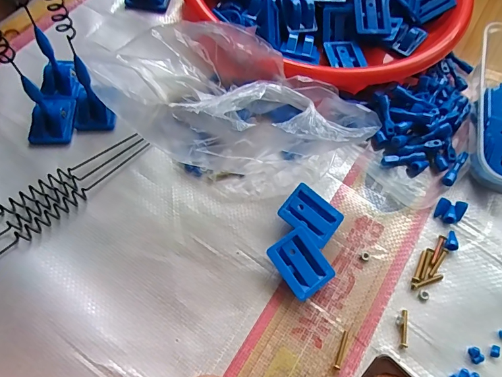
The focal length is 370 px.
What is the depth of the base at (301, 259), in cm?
27.8
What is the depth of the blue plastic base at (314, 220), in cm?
29.5
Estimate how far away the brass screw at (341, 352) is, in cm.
25.9
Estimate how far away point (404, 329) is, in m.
0.27
